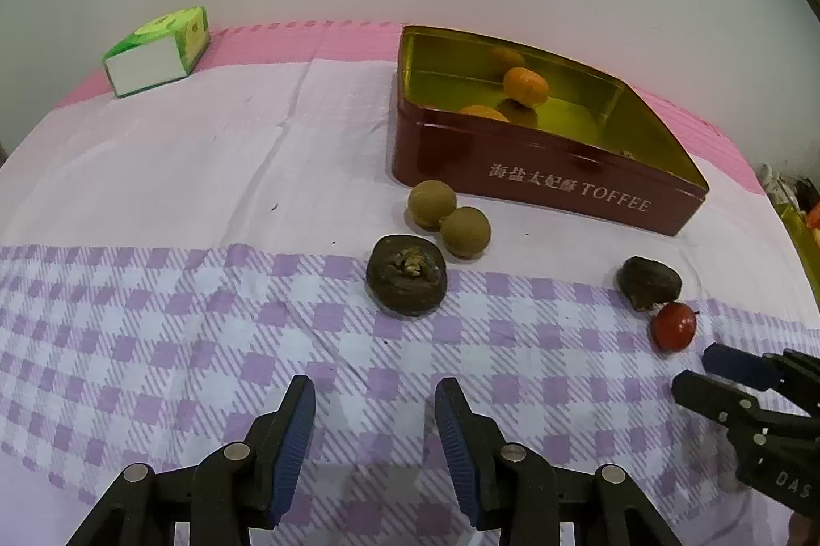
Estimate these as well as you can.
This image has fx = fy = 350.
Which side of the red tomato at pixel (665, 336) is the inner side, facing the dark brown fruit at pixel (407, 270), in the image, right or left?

left

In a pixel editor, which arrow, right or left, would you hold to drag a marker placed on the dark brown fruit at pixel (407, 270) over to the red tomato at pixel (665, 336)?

right

